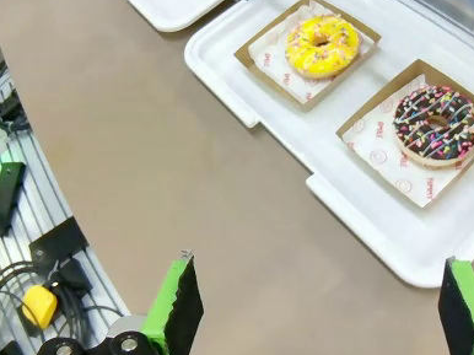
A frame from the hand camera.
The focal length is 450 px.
Prompt: Jaw opening for the yellow donut located at (x=323, y=46)? Report lengths in centimetres. Answer in a sentence.
Response: Width-wise, the yellow donut located at (x=323, y=46) comes in at 9.0cm.

